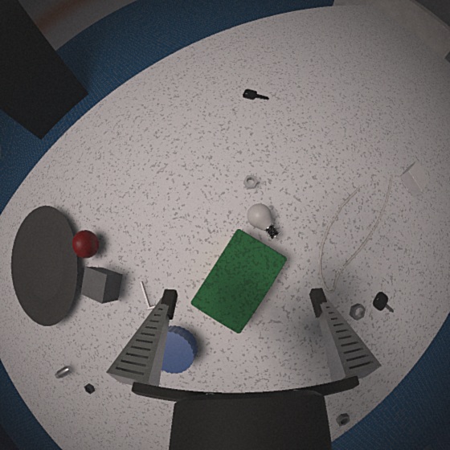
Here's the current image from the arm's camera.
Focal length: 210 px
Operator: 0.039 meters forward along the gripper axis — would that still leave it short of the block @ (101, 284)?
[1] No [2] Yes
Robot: 2
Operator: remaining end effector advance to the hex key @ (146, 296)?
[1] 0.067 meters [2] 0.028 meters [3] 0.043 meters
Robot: 1
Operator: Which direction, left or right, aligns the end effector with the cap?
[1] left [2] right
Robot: 1
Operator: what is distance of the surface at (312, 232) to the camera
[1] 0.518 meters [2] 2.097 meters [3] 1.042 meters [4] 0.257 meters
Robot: 4
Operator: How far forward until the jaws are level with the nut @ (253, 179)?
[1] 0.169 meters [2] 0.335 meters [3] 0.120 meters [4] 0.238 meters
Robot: 1
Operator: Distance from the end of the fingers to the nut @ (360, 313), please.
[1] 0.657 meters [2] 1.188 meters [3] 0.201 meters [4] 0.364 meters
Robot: 3
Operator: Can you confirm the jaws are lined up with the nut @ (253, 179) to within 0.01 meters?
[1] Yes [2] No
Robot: 2
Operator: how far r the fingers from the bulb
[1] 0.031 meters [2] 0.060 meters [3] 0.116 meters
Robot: 3
